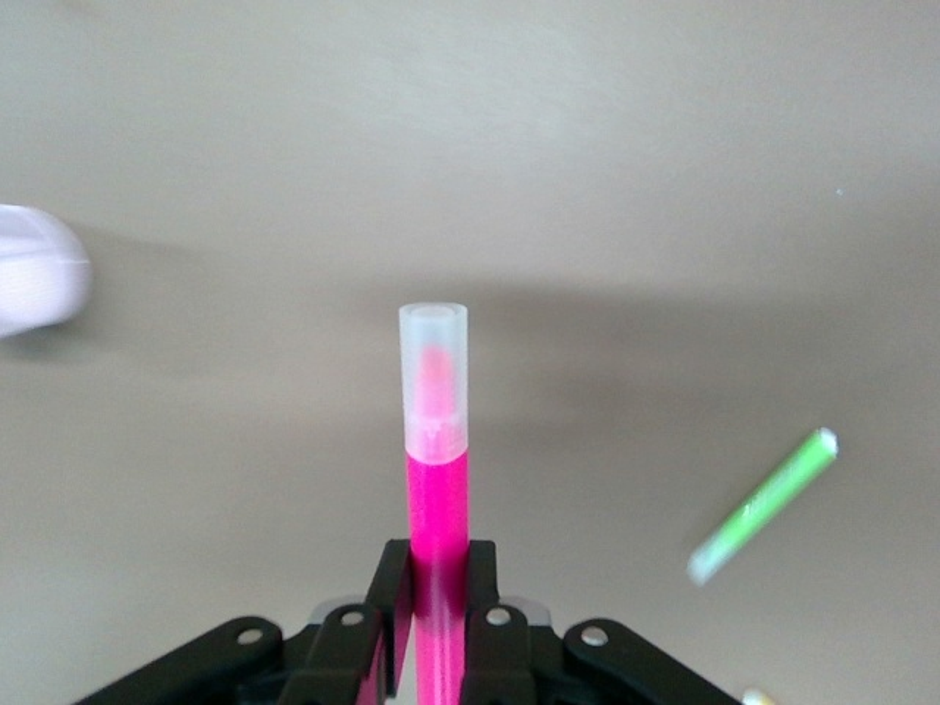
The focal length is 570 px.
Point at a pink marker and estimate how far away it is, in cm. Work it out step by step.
Location: (432, 326)
Edge pixels: (409, 504), (468, 504)
Apparent span = 468 - 409 = 59 px
Physical span ≈ 1.4 cm
Distance = focal length · physical span / apparent span = 570 · 1.4 / 59 = 13.5 cm
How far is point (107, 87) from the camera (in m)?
0.342
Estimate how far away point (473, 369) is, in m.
0.378
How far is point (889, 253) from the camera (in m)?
0.334
